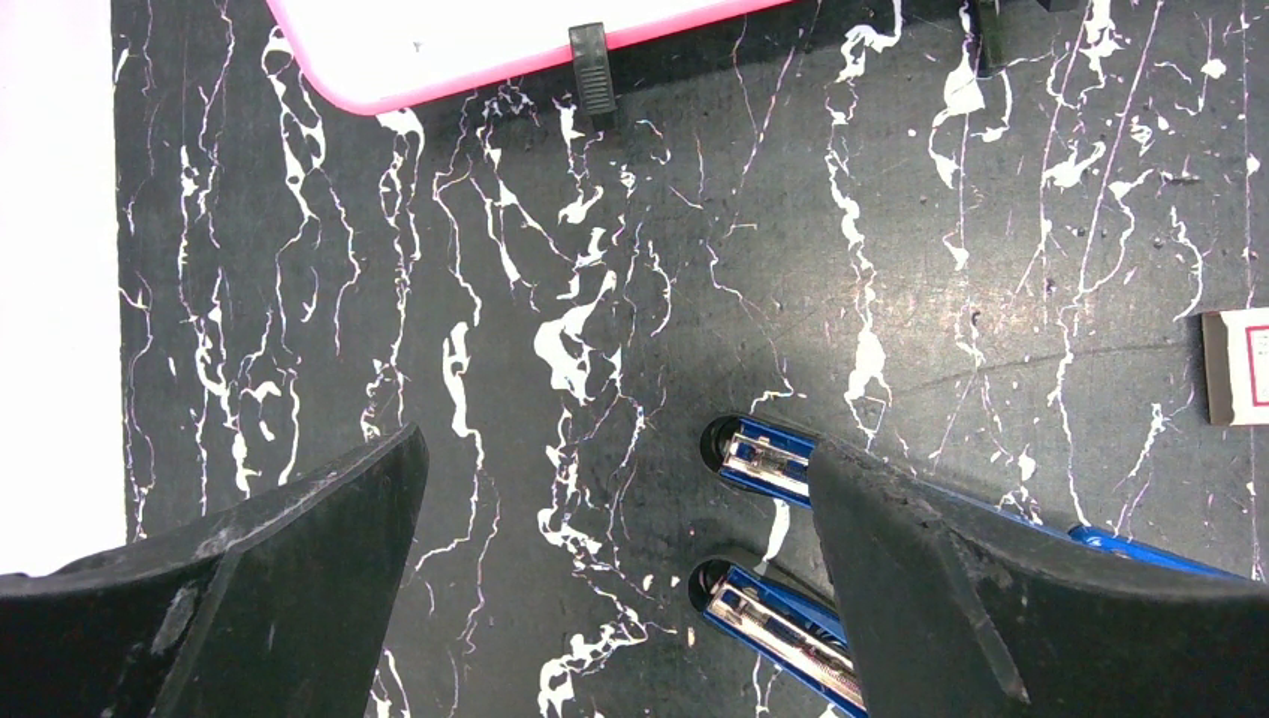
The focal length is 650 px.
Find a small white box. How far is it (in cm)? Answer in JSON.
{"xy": [1235, 329], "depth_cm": 21.3}
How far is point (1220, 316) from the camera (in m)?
0.215
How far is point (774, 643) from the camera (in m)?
0.236
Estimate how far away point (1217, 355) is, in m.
0.218
